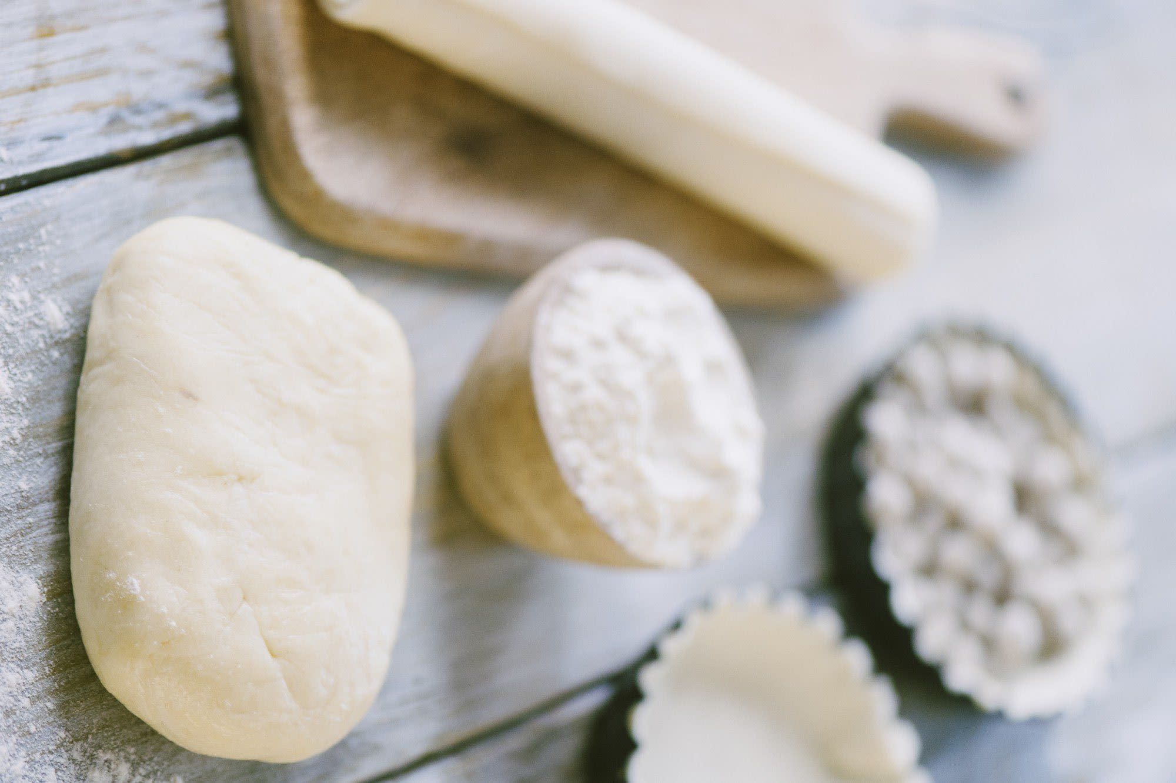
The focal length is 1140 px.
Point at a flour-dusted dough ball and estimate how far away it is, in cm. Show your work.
Location: (239, 490)
Opposite edges: (220, 222), (257, 759)
Apparent size = √((257 − 220)² + (759 − 222)²) = 538 px
Physical size ≈ 16.5 cm
Depth = focal length × physical size / apparent size = 1140 × 16.5 / 538 = 35.0 cm
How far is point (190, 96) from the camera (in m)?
0.399
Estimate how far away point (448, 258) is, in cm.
44.2
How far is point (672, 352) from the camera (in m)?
0.390
